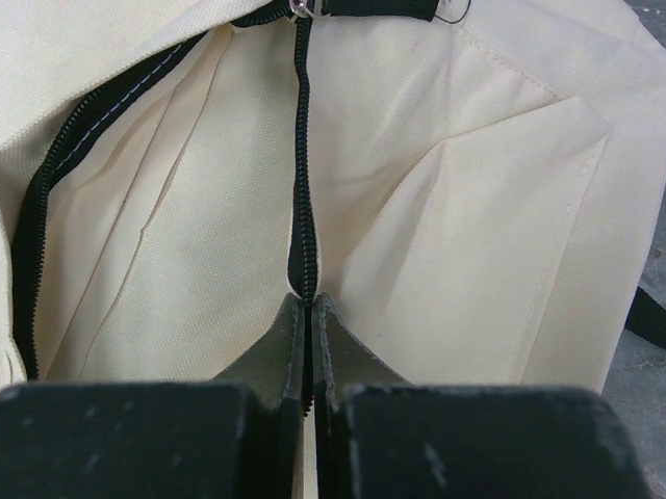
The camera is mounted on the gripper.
Depth to the surface at [486, 325], please.
approx. 20.6 cm

Find the depth of the surface at [262, 319].
approx. 18.0 cm

At what distance from the camera does the surface at [556, 293] appear?
approx. 20.9 cm

Where along the depth axis is the surface at [1, 281], counting from the camera?
approx. 15.5 cm

